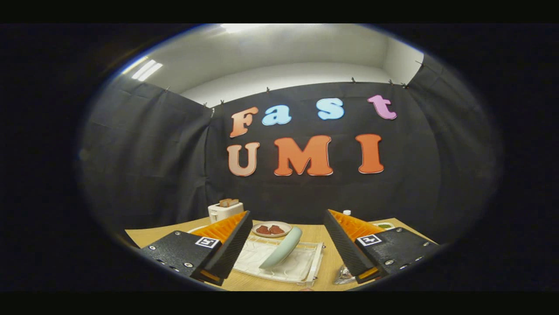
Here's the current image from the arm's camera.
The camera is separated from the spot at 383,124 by 68.0 cm.
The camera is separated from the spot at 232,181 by 91.6 cm.
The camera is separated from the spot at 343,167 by 71.6 cm.
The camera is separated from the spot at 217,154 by 100.3 cm.
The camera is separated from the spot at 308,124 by 81.6 cm.
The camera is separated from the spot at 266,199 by 81.8 cm.
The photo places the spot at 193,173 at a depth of 94.9 cm.
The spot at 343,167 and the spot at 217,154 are 87.1 cm apart.
